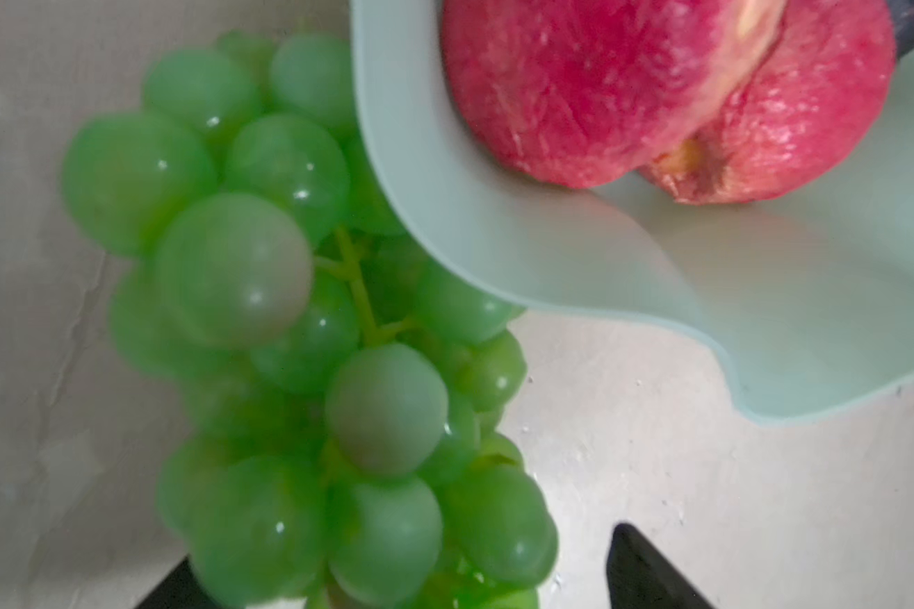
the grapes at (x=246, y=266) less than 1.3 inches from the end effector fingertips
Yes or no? no
